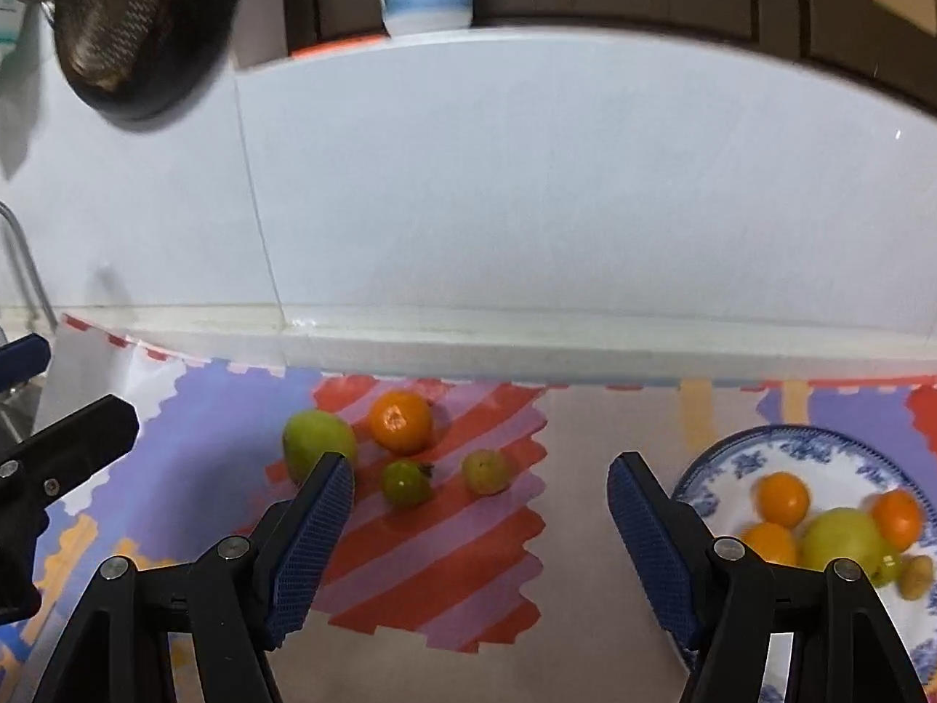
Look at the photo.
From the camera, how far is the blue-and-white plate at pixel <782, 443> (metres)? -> Depth: 0.25 metres.
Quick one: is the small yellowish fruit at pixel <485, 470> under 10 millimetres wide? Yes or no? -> No.
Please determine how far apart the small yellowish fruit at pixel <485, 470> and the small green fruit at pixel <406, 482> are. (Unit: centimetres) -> 4 centimetres or so.
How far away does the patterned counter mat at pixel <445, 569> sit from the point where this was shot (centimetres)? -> Roughly 21 centimetres.
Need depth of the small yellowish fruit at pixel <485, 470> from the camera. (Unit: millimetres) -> It's 242 millimetres away.
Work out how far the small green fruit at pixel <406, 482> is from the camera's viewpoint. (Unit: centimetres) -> About 24 centimetres.
